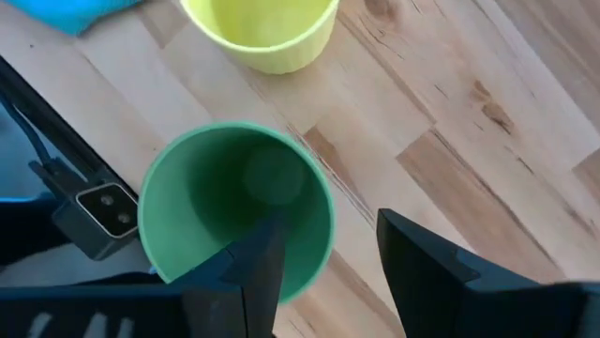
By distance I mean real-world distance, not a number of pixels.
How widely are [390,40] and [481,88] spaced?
3.22 inches

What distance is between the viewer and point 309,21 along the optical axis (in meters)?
0.236

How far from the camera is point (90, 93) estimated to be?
0.252m

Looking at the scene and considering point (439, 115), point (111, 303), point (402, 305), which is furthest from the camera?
point (439, 115)

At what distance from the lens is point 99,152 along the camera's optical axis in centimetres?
25.8

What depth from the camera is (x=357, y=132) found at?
247 millimetres

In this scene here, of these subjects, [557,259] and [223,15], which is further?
[557,259]

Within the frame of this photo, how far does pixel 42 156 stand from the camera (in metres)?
0.230

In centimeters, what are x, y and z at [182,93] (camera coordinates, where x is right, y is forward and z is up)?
(-10.2, 24.9, 6.3)

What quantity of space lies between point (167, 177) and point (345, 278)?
0.598 feet

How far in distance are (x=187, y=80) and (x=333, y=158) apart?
0.443 feet

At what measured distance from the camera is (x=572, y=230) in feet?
0.824

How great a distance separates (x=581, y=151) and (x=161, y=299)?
1.045 feet

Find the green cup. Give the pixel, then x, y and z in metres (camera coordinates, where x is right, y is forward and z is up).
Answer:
(234,203), at (-0.055, 0.234, -0.026)

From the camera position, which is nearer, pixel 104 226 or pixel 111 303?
pixel 111 303

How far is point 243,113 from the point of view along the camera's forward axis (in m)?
0.249

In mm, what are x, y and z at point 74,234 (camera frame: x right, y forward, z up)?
(-162, 210, -45)

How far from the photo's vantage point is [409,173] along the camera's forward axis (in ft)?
0.820
